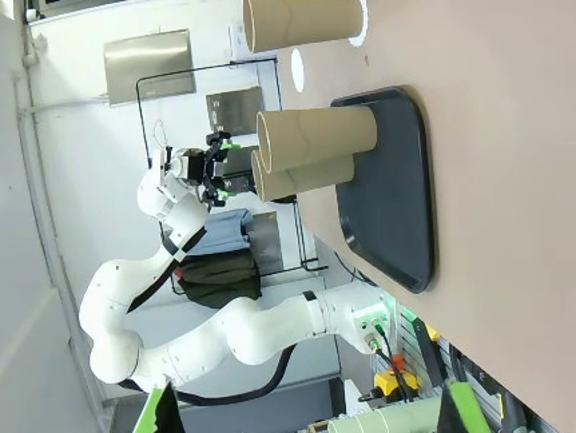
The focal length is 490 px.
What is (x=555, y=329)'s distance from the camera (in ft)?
1.171

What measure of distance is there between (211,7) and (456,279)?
13.291 ft

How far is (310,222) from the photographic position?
117.0 centimetres

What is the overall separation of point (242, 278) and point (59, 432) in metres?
2.120

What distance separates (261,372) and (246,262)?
45.22 inches

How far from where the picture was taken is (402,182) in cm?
60.9

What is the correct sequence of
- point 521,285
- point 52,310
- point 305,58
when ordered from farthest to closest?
point 52,310, point 305,58, point 521,285

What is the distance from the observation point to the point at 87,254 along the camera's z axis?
13.649 feet

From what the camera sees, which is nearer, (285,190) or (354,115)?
(354,115)

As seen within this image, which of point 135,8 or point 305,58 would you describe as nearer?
point 305,58

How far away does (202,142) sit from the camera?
13.851 feet

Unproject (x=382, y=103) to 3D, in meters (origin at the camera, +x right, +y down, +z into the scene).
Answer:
(0.124, -0.151, 0.623)

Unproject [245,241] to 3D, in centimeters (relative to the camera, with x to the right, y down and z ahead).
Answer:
(-38.5, 22.0, 434.7)

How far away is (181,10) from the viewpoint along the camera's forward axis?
154.36 inches

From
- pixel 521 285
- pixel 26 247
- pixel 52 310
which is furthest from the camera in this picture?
pixel 52 310

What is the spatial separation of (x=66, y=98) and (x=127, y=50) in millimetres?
670

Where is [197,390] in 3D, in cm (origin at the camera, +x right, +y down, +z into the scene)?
(-90.0, 168.8, 446.5)

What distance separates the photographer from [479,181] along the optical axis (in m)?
0.445

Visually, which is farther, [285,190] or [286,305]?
[286,305]

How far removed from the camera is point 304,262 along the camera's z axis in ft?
15.440

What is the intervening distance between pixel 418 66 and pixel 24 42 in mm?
4079

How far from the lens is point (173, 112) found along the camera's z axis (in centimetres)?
410.2

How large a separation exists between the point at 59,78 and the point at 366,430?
3.990 metres
